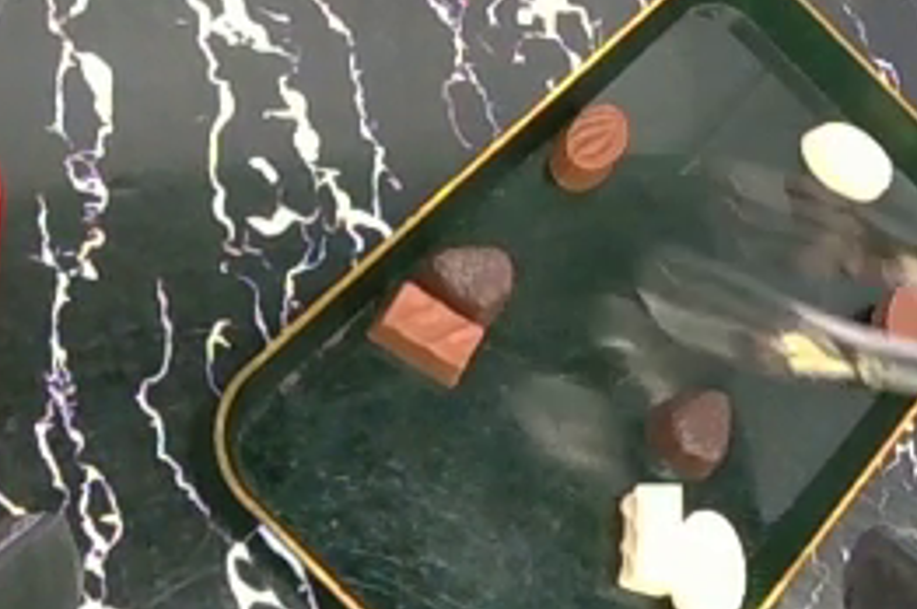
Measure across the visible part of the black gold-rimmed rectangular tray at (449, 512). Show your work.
True span ≈ 18.3 cm
Edge pixels: (452, 183), (813, 544)
Span in pixels = √((813 − 452)² + (544 − 183)²) = 511 px
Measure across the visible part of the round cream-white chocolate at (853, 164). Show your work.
True span ≈ 4.0 cm
Edge pixels: (806, 133), (888, 187)
Span in pixels = √((888 − 806)² + (187 − 133)²) = 98 px
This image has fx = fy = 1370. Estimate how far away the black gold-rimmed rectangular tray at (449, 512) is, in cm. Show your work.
Distance = focal length × true span / span in pixels = 1370 × 18.3 / 511 = 49.1 cm
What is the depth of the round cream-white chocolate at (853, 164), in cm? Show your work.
Distance = focal length × true span / span in pixels = 1370 × 4.0 / 98 = 55.9 cm
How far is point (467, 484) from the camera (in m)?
0.470
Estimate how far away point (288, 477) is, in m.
0.450
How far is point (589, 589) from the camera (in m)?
0.472
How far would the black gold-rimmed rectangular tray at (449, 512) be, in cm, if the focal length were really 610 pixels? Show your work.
Distance = focal length × true span / span in pixels = 610 × 18.3 / 511 = 21.8 cm
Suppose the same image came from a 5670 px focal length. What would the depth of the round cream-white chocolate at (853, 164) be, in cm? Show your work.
Distance = focal length × true span / span in pixels = 5670 × 4.0 / 98 = 231.4 cm
